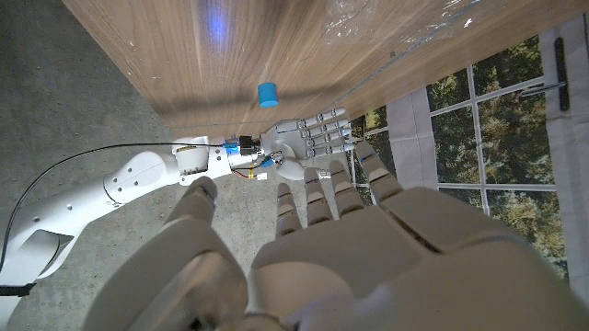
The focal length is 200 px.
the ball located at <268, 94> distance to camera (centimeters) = 42
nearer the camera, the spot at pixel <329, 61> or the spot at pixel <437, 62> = spot at pixel <329, 61>
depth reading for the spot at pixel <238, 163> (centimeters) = 42
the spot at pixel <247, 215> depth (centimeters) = 89
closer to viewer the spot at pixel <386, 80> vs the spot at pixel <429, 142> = spot at pixel <386, 80>
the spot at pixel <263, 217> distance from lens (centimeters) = 91
